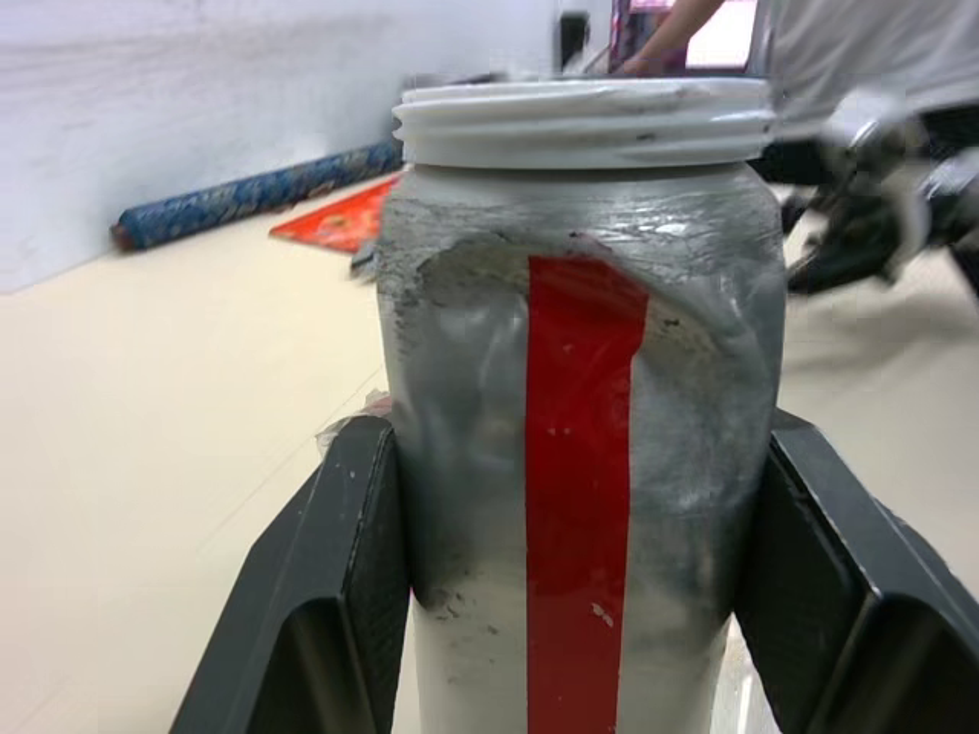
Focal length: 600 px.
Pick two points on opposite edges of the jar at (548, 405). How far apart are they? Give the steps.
Real size ≈ 4.5 cm
Edge pixels: (393, 405), (773, 405)
Apparent size = 773 - 393 = 380 px
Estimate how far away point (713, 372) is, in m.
0.063
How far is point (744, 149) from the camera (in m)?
0.063
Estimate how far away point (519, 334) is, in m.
0.063
